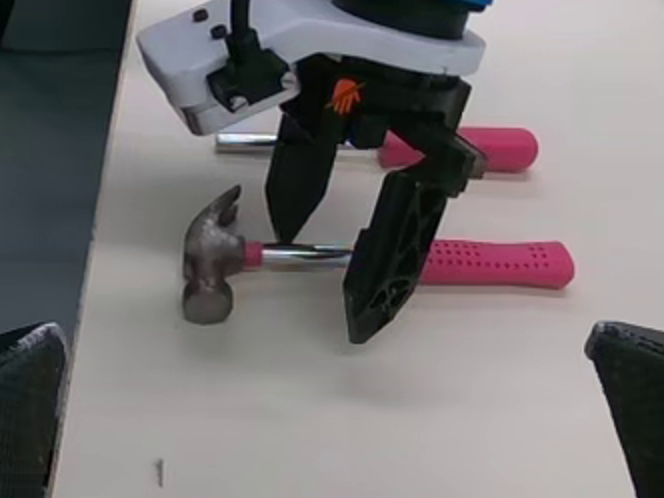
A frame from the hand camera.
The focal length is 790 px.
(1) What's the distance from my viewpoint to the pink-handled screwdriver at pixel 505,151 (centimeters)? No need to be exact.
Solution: 42 centimeters
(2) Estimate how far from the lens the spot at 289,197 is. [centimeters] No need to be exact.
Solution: 33 centimeters
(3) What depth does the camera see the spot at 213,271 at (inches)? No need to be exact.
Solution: 13 inches
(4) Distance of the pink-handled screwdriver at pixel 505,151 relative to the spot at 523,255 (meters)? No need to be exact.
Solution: 0.08 meters
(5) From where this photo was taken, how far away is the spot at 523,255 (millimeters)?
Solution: 361 millimeters
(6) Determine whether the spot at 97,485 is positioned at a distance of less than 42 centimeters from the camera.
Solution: Yes
